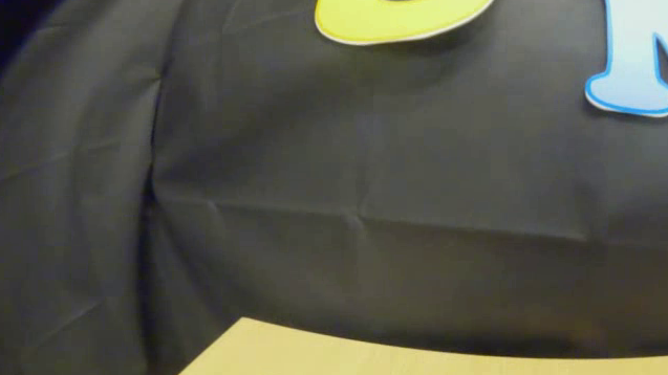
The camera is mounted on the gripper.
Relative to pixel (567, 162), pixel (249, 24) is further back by 31.6 centimeters.
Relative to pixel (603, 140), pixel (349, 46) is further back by 21.1 centimeters.
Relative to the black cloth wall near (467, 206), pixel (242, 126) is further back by 23.7 centimeters.
